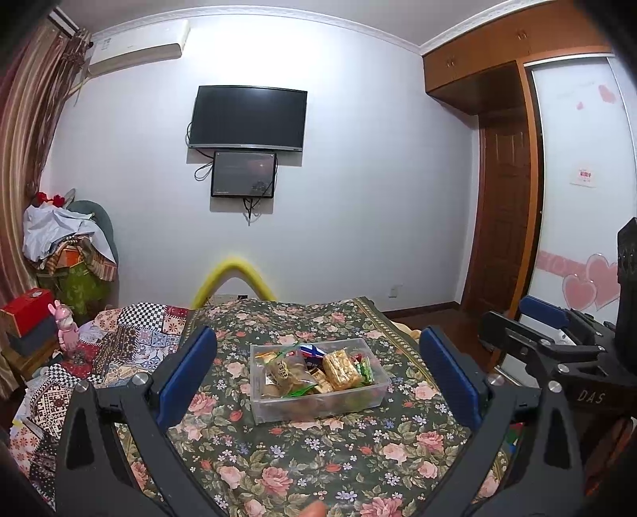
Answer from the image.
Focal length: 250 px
What's the depth to the surface at (504, 157)? Answer in m. Tell me briefly.
Somewhere near 1.57 m.

What's the depth to the surface at (312, 187)? Answer in m. Tell me briefly.
Somewhere near 1.59 m.

What's the depth to the surface at (496, 333)? Answer in m. Tell me briefly.
Somewhere near 0.11 m.

What's the depth to the surface at (475, 88)? Answer in m. Tell me briefly.
Somewhere near 1.26 m.

